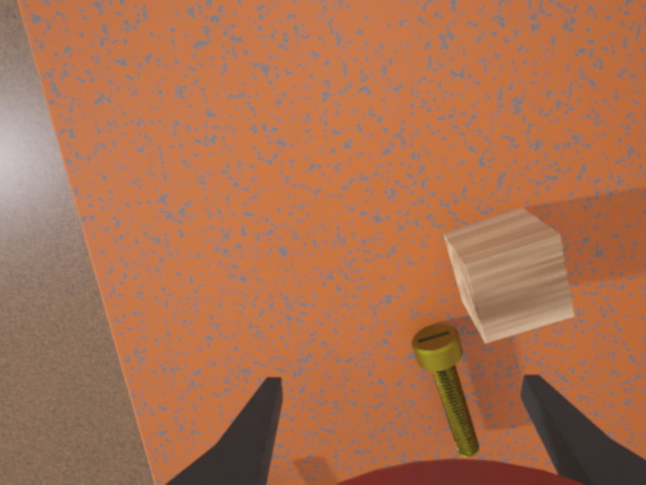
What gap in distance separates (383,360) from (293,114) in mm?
126

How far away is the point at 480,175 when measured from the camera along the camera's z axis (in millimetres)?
182

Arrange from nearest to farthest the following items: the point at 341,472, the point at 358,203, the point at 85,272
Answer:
the point at 358,203, the point at 341,472, the point at 85,272

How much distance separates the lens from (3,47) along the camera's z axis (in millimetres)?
855

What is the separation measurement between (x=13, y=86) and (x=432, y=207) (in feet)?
3.209

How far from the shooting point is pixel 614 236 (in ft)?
0.619

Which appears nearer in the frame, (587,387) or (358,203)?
(358,203)

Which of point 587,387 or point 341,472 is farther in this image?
point 341,472

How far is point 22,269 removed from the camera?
1015mm

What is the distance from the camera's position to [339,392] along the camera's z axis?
0.225 meters

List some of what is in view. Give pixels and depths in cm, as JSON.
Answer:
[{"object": "bolt", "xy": [439, 358], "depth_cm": 18.9}, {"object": "block", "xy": [511, 274], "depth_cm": 15.8}]

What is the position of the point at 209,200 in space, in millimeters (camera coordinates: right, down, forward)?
(-48, -18, 192)

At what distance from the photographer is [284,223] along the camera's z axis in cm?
19.4

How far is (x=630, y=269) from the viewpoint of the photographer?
7.63 inches

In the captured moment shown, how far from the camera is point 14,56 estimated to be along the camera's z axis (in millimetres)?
859

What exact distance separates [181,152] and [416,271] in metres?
0.115

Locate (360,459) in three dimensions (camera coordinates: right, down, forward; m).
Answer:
(0.022, 0.121, 0.240)

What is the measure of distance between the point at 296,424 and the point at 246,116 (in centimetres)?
15.9
